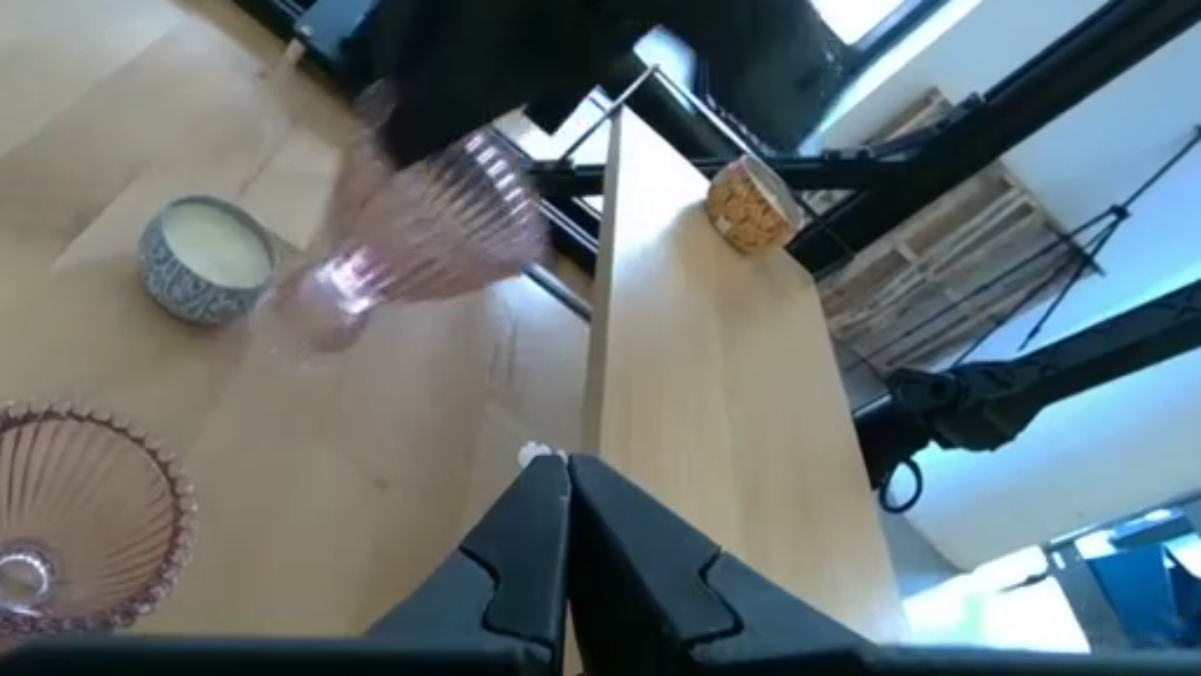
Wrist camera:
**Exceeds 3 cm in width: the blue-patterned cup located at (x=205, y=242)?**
yes

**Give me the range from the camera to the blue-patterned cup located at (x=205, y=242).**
36.2 cm

